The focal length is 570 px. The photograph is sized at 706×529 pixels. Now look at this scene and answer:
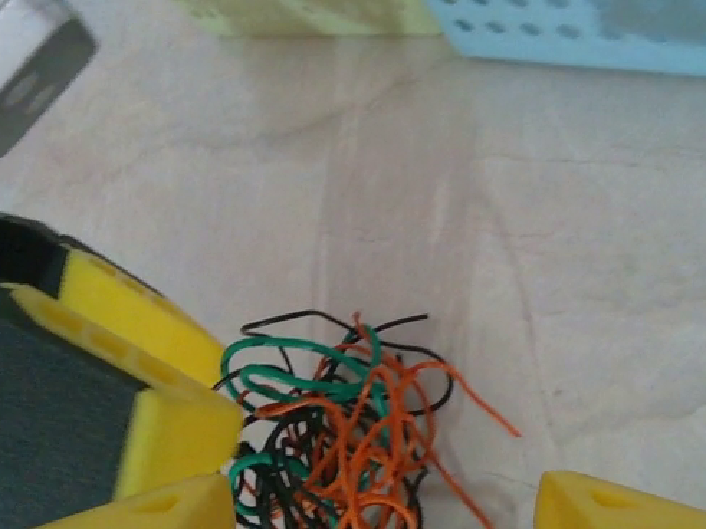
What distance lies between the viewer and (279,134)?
30.3 centimetres

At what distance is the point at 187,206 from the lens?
1.067 feet

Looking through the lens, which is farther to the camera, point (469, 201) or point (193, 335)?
point (469, 201)

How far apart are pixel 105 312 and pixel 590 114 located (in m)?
0.18

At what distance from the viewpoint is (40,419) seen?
4.25 inches

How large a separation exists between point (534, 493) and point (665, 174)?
110 millimetres

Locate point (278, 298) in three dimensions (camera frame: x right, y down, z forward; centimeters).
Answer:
(-3.4, 1.5, 25.6)

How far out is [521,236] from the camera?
201mm

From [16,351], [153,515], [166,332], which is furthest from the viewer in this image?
[166,332]

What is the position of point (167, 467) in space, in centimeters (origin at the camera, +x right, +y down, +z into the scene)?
(-4.0, 4.4, 12.0)

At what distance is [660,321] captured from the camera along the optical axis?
0.16 m

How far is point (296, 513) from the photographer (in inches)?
7.21

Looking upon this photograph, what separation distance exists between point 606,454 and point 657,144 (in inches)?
4.05

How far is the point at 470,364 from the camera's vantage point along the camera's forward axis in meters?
0.19

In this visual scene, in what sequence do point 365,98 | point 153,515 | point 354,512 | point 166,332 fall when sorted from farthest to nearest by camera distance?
point 365,98
point 166,332
point 354,512
point 153,515

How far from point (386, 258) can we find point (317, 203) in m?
0.05

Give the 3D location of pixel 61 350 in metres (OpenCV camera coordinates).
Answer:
(-0.055, 0.016, 0.108)

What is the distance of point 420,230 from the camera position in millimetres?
227

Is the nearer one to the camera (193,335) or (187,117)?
(193,335)

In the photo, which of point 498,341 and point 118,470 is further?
point 498,341

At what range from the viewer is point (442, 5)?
8.39 inches

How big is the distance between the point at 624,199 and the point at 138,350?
0.15m
